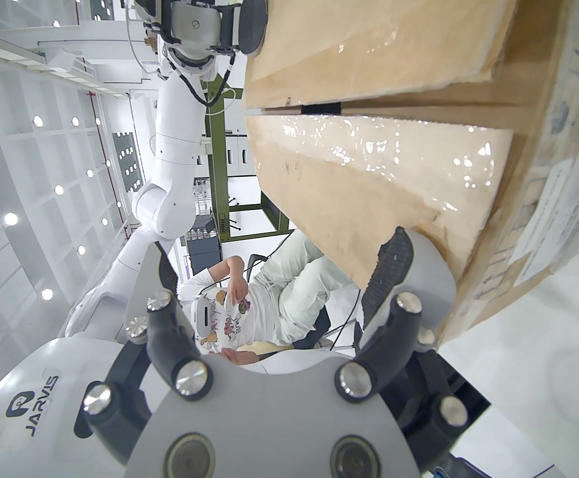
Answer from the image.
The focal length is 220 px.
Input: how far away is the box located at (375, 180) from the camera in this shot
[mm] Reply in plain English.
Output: Depth: 110 mm.
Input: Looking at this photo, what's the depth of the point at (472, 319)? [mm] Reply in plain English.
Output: Roughly 109 mm from the viewpoint.
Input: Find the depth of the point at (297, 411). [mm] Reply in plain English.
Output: 51 mm or so.
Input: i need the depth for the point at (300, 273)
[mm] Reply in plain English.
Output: It's roughly 869 mm from the lens.
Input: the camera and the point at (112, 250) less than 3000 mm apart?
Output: nope
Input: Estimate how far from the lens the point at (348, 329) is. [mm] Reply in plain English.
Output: 926 mm, roughly.
